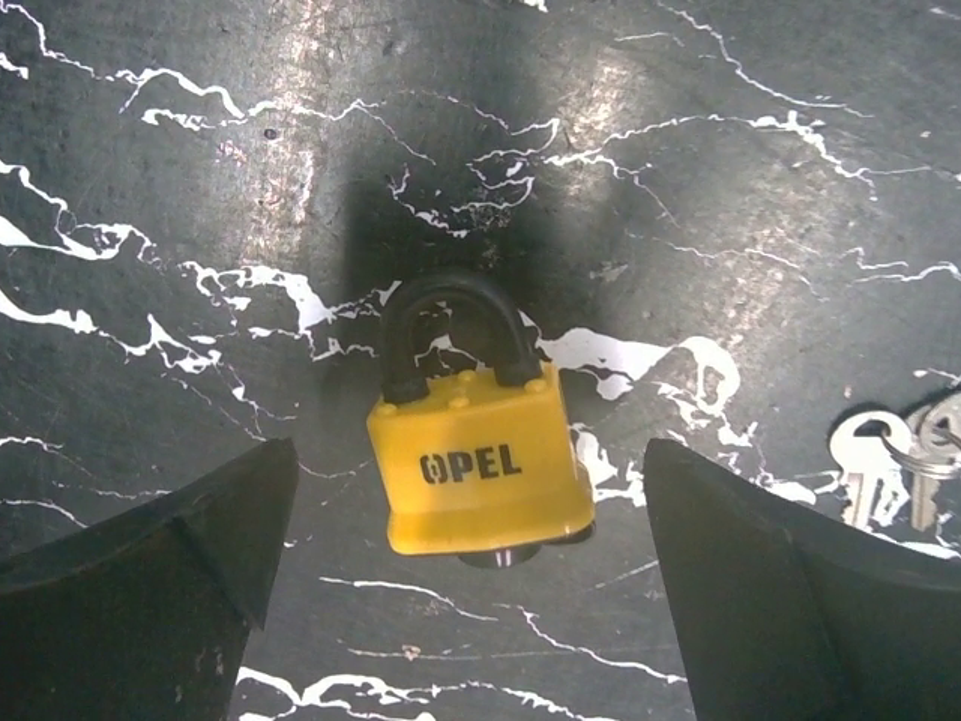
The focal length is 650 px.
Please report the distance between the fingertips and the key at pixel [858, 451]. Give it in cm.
11.0
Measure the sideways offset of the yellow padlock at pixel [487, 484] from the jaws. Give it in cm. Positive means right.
1.0
